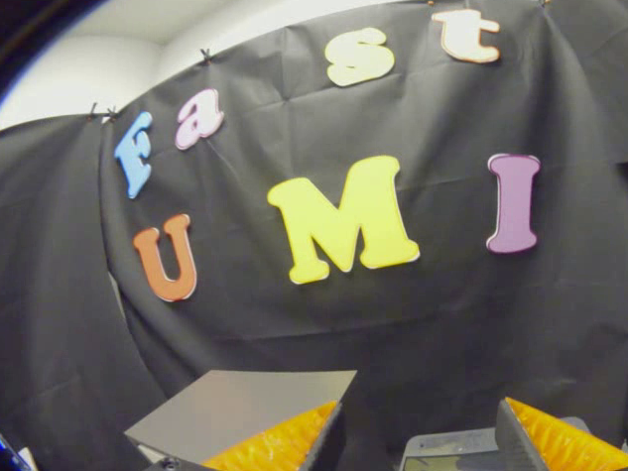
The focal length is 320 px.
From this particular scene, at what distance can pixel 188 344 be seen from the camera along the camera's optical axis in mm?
1129

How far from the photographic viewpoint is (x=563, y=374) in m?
0.63

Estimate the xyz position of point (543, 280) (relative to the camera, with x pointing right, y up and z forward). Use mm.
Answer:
(584, -120, 663)

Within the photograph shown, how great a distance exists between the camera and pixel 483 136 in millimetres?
697

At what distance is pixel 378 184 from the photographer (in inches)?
31.70

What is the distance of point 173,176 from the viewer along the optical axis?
1.08 m

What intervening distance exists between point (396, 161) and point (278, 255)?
1.451ft

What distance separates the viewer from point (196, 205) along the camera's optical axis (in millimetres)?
1041

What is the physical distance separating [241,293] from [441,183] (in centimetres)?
70.1

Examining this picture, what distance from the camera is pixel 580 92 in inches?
21.94

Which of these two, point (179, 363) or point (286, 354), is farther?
point (179, 363)

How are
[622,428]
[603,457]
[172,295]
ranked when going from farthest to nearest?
1. [172,295]
2. [622,428]
3. [603,457]

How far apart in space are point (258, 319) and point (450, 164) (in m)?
0.77

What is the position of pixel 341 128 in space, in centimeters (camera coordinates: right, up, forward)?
(5.4, 33.6, 83.5)

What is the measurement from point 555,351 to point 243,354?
3.312 feet

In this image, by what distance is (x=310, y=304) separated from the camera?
2.994 ft

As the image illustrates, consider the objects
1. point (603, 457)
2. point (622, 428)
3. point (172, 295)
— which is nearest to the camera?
point (603, 457)

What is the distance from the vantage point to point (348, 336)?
877mm

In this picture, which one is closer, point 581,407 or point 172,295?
point 581,407

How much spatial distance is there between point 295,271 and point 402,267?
306 millimetres

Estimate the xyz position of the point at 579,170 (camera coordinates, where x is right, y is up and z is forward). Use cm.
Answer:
(63.3, 22.7, 58.4)

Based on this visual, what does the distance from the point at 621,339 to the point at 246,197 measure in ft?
3.88

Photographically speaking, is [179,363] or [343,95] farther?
[179,363]
